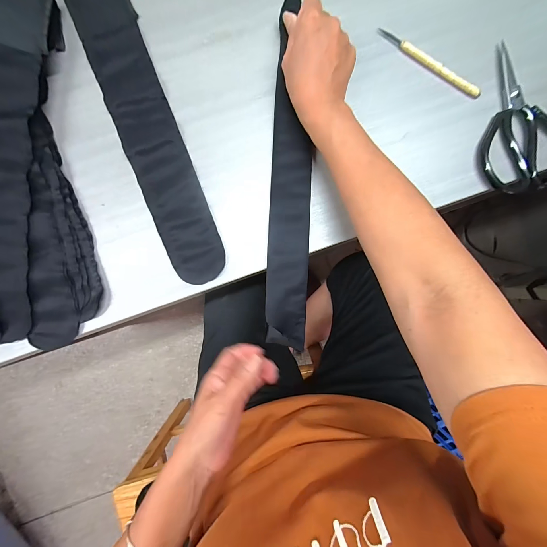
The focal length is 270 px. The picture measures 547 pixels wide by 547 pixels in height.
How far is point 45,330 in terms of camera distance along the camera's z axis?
316mm

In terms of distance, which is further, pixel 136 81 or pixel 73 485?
pixel 73 485

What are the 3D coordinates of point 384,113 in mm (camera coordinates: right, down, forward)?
(139, -200, 333)

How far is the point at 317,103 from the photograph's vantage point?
276mm

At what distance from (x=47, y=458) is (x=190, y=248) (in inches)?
50.79

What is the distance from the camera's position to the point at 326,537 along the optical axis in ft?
0.700

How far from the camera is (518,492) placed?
145 millimetres

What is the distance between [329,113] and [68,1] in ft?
1.179

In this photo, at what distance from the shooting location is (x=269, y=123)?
0.326m

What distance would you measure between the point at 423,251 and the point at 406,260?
1.5 cm

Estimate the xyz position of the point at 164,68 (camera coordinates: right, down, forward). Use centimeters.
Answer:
(-13.6, -25.4, 33.0)

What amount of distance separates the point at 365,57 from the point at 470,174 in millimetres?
197

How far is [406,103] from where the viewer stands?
333 millimetres

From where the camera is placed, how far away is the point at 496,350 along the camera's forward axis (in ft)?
0.564

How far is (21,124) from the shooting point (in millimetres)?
298

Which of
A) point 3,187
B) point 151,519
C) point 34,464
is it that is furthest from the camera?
point 34,464

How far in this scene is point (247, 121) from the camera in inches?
13.04

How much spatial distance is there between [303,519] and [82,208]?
1.314ft

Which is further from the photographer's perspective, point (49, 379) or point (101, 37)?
point (49, 379)

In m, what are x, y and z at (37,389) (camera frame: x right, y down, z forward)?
(-0.917, 0.453, 1.033)

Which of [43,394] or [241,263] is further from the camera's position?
[43,394]

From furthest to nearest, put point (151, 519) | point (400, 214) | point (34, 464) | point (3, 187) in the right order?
point (34, 464), point (3, 187), point (151, 519), point (400, 214)

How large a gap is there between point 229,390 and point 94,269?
0.218m
